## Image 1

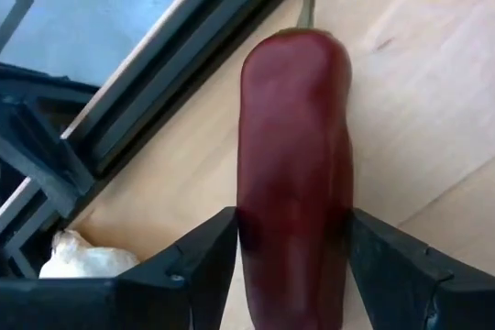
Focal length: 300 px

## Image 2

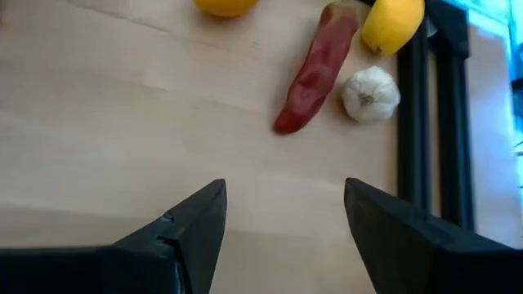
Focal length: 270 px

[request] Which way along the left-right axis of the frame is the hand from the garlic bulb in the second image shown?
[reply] left
